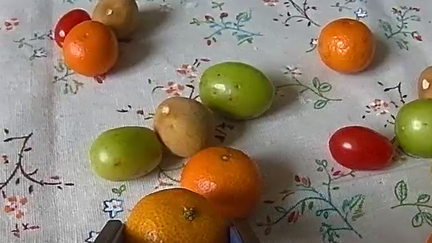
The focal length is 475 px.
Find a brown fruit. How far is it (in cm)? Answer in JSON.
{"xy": [183, 125], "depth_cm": 20.4}
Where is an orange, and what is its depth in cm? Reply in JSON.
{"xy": [178, 237], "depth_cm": 13.4}
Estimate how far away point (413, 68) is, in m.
0.262
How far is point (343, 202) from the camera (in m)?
0.202
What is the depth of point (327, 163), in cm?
22.0
